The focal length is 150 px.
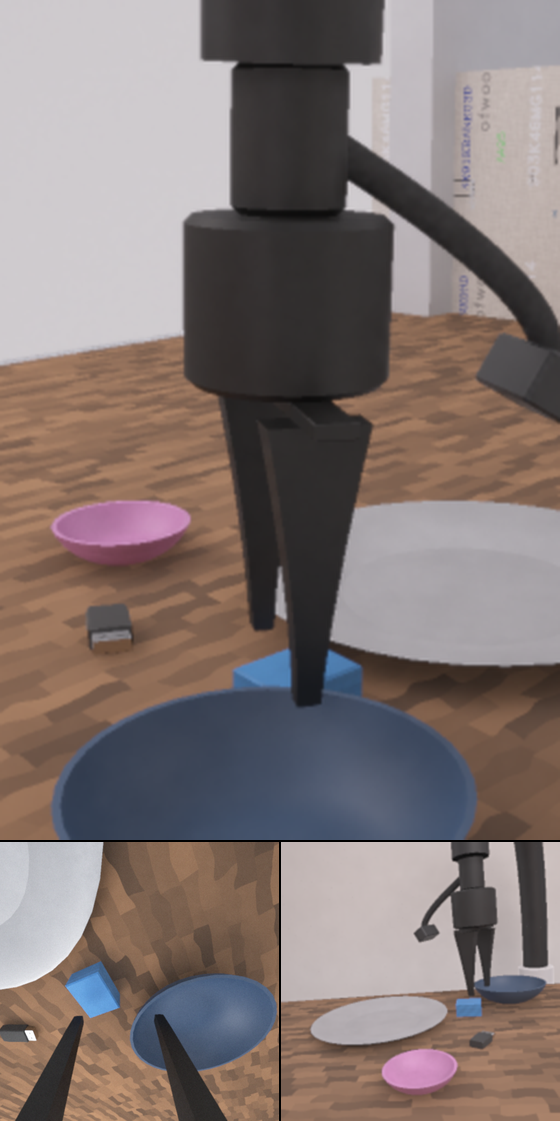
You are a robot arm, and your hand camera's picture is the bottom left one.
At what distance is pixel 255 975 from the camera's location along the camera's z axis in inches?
6.87

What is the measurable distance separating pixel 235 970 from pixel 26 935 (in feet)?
0.653

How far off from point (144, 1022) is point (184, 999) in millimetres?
51

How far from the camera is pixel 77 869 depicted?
0.094m

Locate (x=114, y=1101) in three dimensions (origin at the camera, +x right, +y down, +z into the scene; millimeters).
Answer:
(-54, 252, 310)

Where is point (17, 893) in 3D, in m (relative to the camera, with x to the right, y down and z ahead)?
(-0.092, -0.066, 0.103)

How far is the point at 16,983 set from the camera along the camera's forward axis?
126mm

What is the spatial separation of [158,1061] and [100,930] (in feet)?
0.549

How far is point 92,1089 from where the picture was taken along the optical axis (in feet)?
0.902

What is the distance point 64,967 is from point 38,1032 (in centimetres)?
11.0

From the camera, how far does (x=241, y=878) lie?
124 mm

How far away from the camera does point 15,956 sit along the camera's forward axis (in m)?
0.119

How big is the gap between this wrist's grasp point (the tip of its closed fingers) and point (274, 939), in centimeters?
16.0

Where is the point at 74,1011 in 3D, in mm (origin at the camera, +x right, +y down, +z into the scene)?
(-79, 36, 173)

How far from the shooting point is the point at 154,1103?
0.327 m

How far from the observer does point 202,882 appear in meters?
0.122

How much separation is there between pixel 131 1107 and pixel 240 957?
0.362 meters

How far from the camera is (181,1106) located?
82 mm

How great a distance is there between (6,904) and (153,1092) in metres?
0.360
